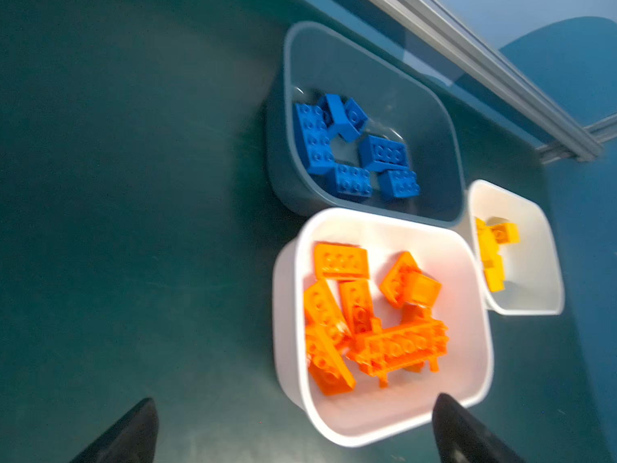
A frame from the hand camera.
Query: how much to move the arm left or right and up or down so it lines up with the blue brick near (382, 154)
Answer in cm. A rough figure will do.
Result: I'd say 11 cm right and 4 cm up.
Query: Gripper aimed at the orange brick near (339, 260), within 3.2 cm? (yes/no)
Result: No
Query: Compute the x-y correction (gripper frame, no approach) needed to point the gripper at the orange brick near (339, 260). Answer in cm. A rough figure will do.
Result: Shift 5 cm right and 4 cm down.
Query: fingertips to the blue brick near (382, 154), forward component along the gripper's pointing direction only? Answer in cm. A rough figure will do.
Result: It's 27 cm.
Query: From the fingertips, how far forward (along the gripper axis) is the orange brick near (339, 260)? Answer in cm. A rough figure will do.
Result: Still 18 cm.
